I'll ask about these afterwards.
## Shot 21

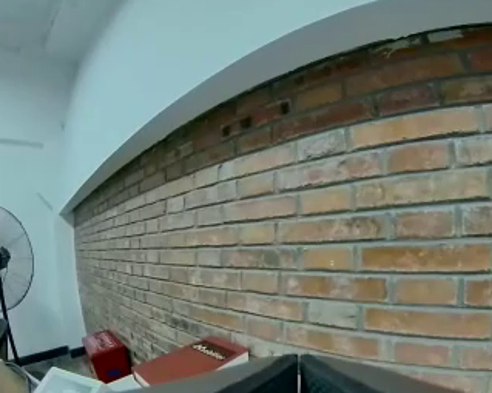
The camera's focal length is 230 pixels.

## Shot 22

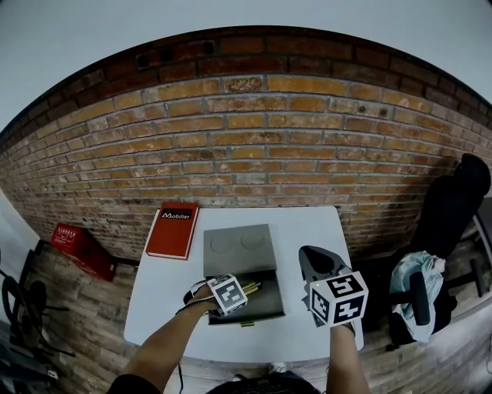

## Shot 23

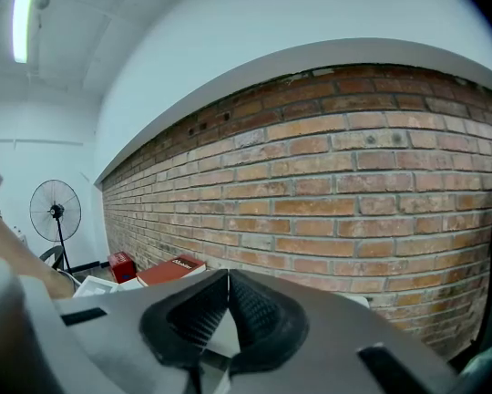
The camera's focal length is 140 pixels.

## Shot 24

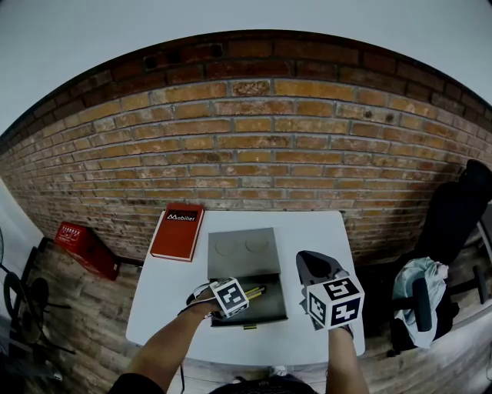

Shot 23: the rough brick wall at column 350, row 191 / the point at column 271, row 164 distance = 23.4 cm
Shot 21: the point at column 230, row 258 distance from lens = 59.2 cm
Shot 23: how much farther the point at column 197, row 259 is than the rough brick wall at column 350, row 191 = 23.9 cm
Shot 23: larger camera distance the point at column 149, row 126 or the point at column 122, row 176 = the point at column 122, row 176
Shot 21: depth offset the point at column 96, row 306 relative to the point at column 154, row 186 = 60.2 cm
